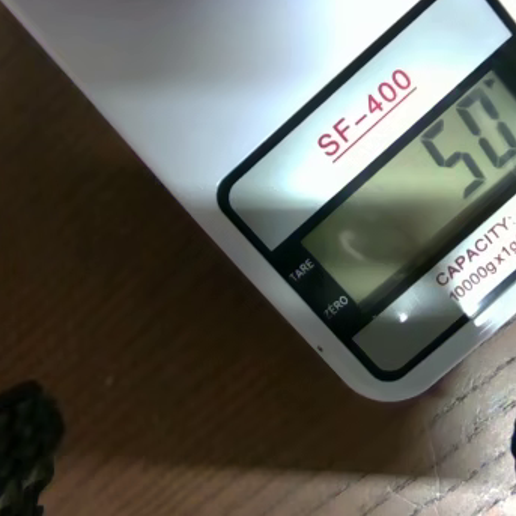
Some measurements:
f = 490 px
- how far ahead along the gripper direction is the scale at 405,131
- 3 centimetres.
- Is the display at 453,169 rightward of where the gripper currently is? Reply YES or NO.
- YES.
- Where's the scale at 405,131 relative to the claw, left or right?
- Right.
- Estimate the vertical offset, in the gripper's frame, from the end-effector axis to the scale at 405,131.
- 5 centimetres up.
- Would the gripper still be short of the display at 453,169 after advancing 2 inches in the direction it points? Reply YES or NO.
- NO.
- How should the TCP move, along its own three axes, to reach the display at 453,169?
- 3 centimetres to the right, then 4 centimetres up, then 3 centimetres forward.
